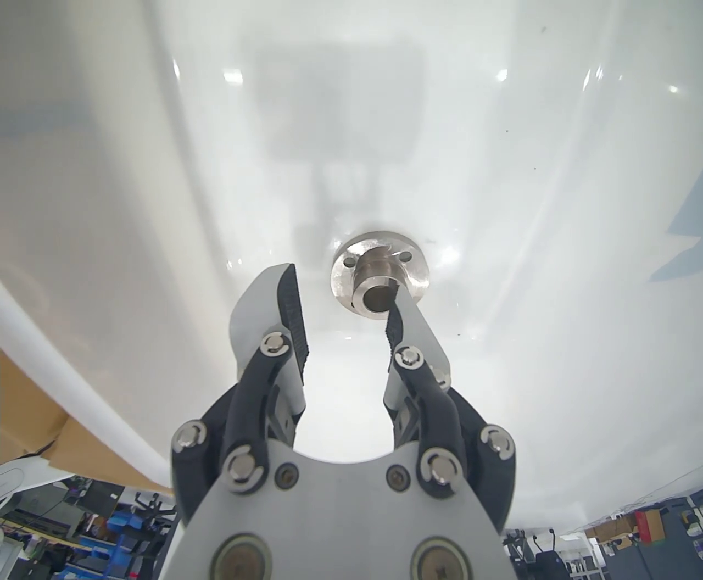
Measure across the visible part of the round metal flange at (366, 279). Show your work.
Physical size ≈ 5.4 cm
Endpoints: (335, 296), (420, 251)
Size in pixels = √((420 − 335)² + (296 − 251)²) = 96 px
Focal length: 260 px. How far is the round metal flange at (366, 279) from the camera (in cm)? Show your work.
Distance = focal length × physical size / size in pixels = 260 × 5.4 / 96 = 14.6 cm
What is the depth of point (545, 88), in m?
0.098
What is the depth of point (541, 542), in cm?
330.1
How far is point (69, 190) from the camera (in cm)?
10.4
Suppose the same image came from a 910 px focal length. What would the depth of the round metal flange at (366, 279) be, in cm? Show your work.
Distance = focal length × physical size / size in pixels = 910 × 5.4 / 96 = 51.2 cm
